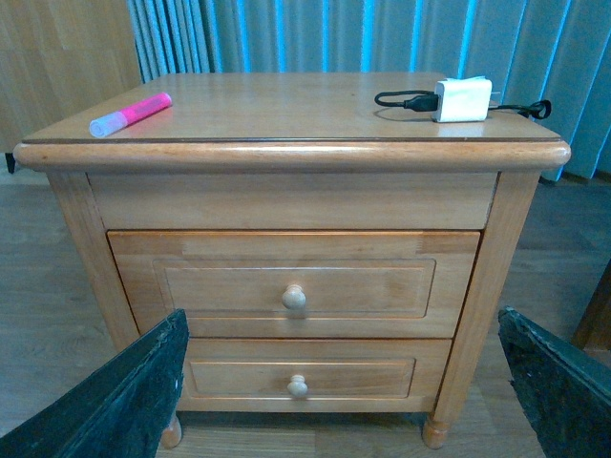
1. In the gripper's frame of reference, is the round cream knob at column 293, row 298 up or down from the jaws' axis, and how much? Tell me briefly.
It's 7.4 inches down in the gripper's frame.
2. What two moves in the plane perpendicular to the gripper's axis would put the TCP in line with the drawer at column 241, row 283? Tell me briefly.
Shift 3.1 inches left and 7.0 inches down.
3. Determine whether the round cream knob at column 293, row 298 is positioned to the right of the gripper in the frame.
No
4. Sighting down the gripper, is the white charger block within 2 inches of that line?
No
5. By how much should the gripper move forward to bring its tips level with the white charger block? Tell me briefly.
The white charger block is 11.3 inches ahead.
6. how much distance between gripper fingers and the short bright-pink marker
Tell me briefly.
The gap is 12.6 inches.
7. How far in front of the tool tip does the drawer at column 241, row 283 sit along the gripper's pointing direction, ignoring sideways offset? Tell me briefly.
About 9.7 inches along the axis.
